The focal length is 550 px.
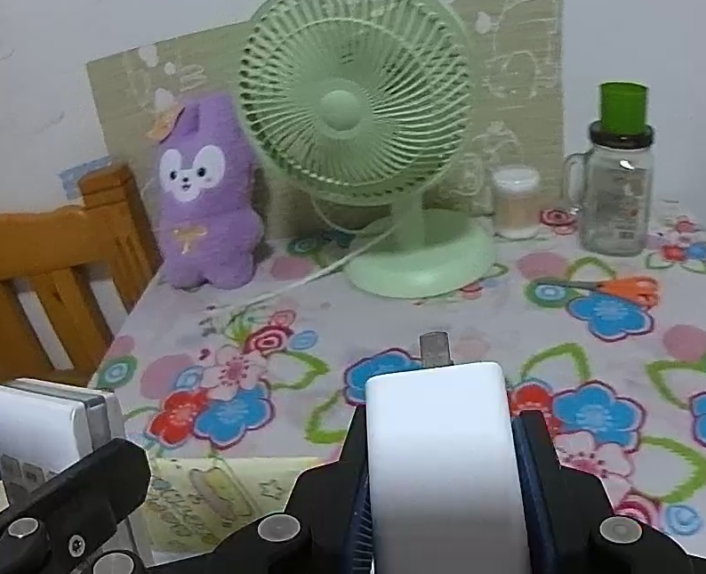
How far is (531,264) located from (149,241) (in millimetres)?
499

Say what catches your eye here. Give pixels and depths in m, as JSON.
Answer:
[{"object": "white charger block", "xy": [445, 497], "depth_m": 0.085}]

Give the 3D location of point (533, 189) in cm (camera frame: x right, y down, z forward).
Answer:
(20.2, -11.1, 59.1)

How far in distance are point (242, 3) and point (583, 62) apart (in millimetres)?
413

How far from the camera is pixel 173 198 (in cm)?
60.6

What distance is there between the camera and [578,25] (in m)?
0.554

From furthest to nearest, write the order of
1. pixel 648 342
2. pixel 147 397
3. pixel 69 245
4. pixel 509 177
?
1. pixel 69 245
2. pixel 509 177
3. pixel 147 397
4. pixel 648 342

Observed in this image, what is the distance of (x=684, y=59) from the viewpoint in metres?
0.556

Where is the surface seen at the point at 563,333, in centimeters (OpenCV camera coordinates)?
(18.7, 4.2, 46.5)

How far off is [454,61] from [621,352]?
0.922ft

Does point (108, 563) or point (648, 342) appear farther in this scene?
point (648, 342)

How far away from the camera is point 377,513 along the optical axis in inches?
3.44

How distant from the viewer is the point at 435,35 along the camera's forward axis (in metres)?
0.387

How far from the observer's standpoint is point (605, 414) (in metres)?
0.375

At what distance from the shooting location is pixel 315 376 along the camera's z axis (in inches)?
18.89

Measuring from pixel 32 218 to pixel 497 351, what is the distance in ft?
2.155

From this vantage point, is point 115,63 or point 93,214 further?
point 93,214

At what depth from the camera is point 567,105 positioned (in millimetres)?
610
